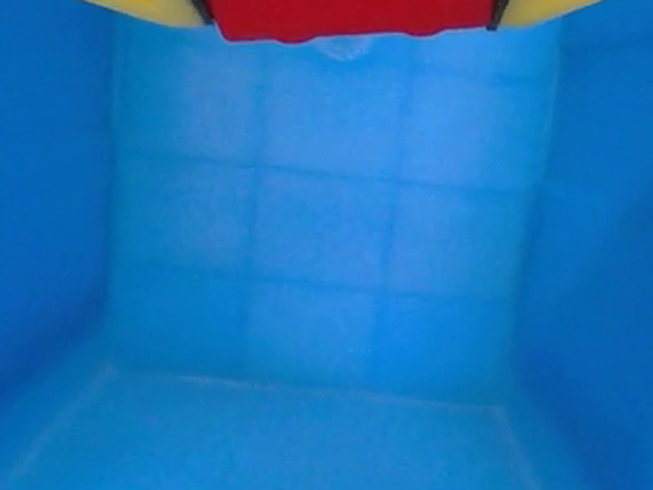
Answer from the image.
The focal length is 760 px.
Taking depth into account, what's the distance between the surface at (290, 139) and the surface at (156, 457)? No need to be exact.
96 mm
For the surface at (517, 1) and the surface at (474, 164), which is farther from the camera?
The surface at (474, 164)
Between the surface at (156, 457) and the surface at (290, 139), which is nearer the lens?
The surface at (156, 457)
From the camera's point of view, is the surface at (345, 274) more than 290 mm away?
No
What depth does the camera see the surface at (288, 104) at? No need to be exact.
221 mm
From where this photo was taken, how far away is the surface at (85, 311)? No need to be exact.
217 mm
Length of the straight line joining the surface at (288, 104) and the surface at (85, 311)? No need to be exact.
82 mm
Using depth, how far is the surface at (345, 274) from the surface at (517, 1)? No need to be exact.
152 mm
